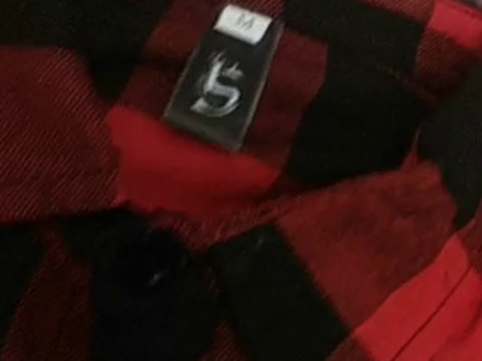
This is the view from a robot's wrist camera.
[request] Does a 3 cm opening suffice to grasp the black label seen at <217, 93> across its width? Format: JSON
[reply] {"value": true}
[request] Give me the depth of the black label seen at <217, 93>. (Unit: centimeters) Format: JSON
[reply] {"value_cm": 11.5}
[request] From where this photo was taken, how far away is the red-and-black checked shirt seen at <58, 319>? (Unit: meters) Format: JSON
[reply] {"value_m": 0.106}
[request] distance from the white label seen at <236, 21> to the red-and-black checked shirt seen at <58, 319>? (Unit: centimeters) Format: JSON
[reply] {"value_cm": 7.4}
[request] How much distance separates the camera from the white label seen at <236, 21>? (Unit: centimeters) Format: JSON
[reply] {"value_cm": 12.1}
